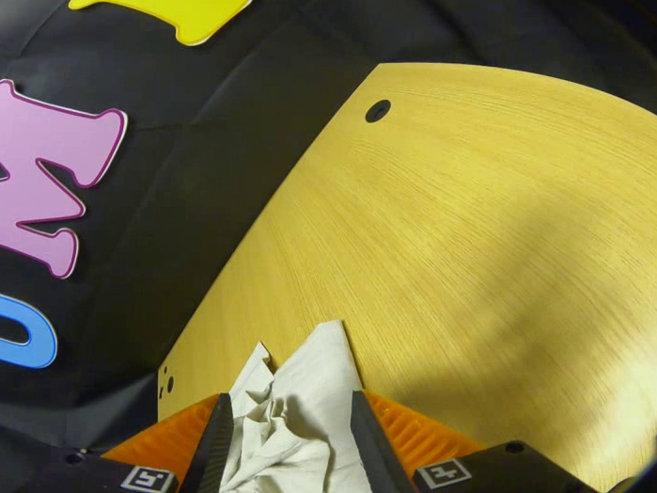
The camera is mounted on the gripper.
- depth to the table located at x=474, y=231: 24.3 cm
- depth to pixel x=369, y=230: 35.1 cm
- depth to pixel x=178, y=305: 60.9 cm
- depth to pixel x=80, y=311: 44.6 cm
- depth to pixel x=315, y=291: 37.8 cm
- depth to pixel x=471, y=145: 27.9 cm
